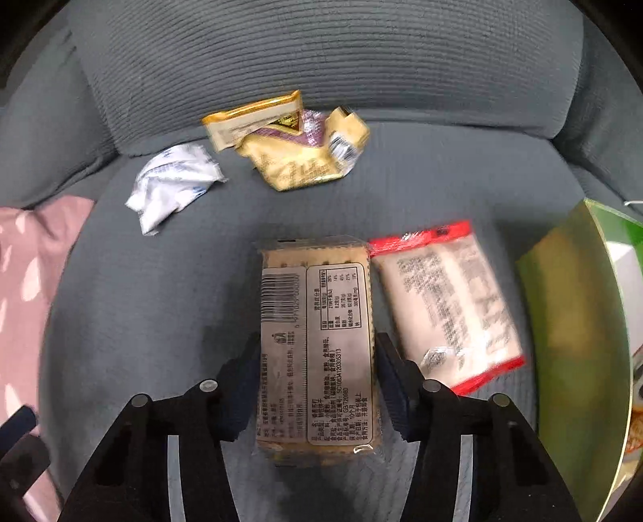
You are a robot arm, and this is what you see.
How much distance separates the camera from the grey sofa seat @ <160, 301>?
Answer:
Approx. 0.144 m.
Can you estimate how far the crumpled white wrapper @ <173, 185> is from the crumpled gold wrapper @ <305, 157>?
Answer:
Approx. 0.103 m.
Based on this photo, what's the distance between the grey sofa seat @ <160, 301> and the gold bar pack @ <249, 120>?
Answer:
Approx. 0.174 m.
At what distance from the camera does the red-edged white snack pack @ <446, 304> appear?
Answer:
Approx. 0.111 m.
Between the spot at pixel <324, 393> and the red-edged white snack pack @ <446, 304>, what's the distance?
Answer:
Approx. 0.072 m.
